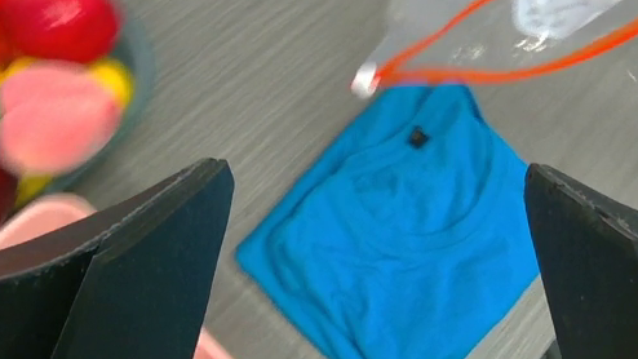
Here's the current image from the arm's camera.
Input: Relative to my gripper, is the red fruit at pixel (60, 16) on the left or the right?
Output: It's left for the red fruit at pixel (60, 16).
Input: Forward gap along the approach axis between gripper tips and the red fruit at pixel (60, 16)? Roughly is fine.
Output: Close to 0.19 m.
